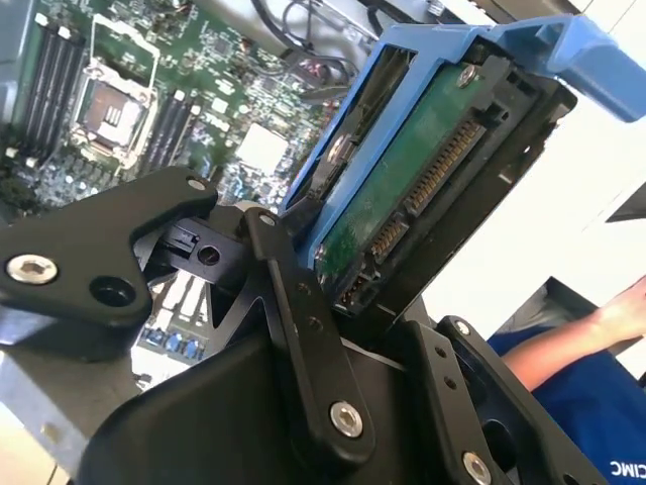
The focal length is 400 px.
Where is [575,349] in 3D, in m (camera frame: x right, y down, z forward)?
(0.534, 0.228, 0.830)

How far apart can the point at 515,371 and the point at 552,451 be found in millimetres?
878

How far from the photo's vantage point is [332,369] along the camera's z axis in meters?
0.07

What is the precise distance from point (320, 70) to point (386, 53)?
29.0 cm

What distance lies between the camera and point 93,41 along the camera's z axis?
40.1 centimetres

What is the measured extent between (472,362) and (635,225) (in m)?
0.72

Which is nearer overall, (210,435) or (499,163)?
(210,435)

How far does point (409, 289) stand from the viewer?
108mm

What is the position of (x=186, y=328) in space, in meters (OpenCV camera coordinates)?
(-0.151, 0.100, 0.448)

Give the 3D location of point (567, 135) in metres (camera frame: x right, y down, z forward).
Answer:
(0.305, -0.129, 0.490)

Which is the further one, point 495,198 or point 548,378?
point 548,378

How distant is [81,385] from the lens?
0.06 m

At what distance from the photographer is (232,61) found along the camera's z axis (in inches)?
16.36

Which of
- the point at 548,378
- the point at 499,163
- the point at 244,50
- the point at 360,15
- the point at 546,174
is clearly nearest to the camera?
the point at 499,163

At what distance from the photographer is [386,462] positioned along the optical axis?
7.1cm

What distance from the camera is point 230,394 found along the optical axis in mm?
68

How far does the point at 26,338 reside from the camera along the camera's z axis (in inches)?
2.43

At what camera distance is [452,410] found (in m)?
0.08

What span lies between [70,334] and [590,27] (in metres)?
0.10

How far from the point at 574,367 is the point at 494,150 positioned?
1.03 m

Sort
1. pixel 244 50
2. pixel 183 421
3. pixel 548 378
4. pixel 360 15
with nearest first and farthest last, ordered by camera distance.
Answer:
pixel 183 421
pixel 360 15
pixel 244 50
pixel 548 378

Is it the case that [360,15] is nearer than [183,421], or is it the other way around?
[183,421]

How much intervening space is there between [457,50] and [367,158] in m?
0.04
